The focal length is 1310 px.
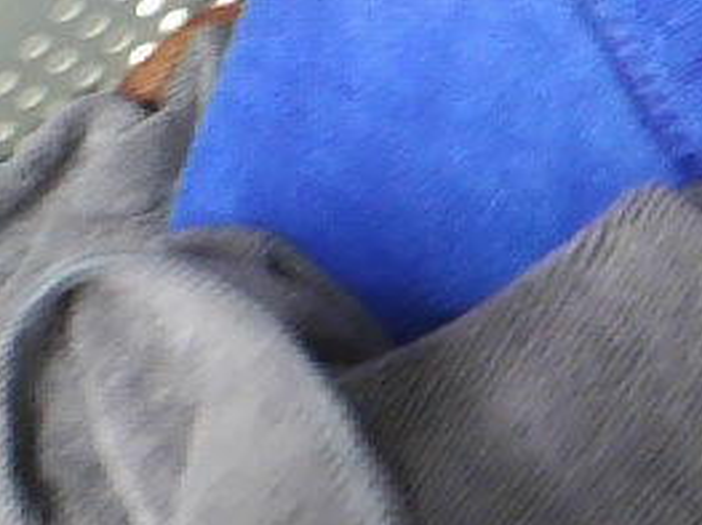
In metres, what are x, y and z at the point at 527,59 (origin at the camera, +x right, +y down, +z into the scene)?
(0.031, -0.036, 0.243)

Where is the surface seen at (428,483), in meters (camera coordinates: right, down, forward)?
(0.012, 0.034, 0.200)

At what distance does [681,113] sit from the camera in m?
0.24

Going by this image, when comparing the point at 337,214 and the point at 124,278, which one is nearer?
the point at 124,278

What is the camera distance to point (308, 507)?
0.15m

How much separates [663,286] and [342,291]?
74mm

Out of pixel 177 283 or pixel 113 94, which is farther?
pixel 113 94

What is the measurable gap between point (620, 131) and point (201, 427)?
0.333ft

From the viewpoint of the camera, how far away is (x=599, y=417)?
0.19 meters

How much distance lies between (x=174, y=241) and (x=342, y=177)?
0.113 ft

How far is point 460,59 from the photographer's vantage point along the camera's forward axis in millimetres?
246

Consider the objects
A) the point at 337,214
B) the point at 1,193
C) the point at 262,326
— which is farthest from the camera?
the point at 1,193

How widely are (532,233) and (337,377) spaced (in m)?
0.05

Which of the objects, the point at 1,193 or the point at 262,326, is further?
the point at 1,193

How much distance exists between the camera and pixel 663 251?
18.9 cm

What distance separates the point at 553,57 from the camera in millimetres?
243

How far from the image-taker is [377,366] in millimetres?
203

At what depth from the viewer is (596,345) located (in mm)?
186

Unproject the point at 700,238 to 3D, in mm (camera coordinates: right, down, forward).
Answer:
(49, -3, 191)

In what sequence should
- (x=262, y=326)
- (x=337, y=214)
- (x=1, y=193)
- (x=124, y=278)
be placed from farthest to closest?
(x=1, y=193), (x=337, y=214), (x=124, y=278), (x=262, y=326)

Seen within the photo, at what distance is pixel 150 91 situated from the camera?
0.963 ft
